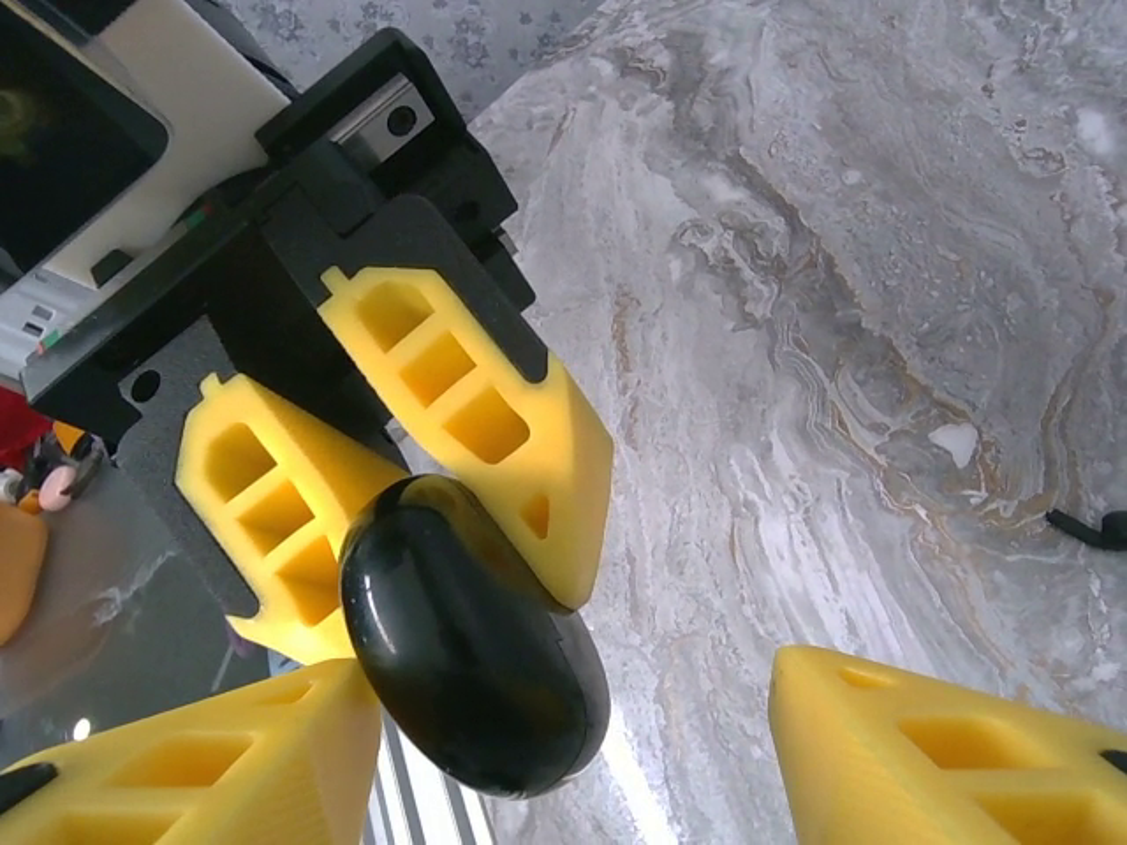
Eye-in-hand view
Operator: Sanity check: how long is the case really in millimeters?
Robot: 45 mm
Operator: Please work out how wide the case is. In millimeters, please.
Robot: 26 mm
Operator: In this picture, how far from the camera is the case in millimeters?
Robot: 85 mm
